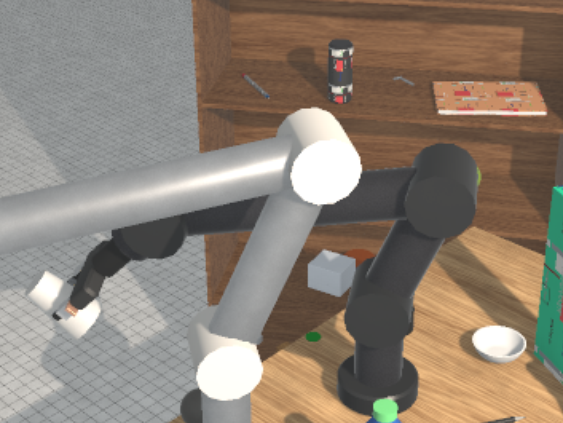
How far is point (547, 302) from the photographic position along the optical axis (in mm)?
1580

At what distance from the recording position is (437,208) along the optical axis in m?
1.356

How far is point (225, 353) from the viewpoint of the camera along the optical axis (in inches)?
50.84

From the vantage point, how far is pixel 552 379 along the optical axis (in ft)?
5.239

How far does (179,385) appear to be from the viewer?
9.069 feet

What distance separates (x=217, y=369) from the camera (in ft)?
4.266

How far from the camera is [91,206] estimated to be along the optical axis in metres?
1.179

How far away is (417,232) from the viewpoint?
54.96 inches

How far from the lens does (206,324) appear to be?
1334mm

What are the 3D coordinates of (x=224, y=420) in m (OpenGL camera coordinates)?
(-0.072, -0.260, -1.358)

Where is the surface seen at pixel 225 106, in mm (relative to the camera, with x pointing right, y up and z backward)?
(-122, 230, -2354)
